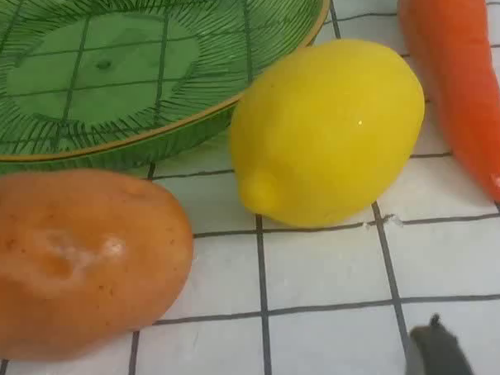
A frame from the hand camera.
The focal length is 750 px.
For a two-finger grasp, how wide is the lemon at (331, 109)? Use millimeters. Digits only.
76
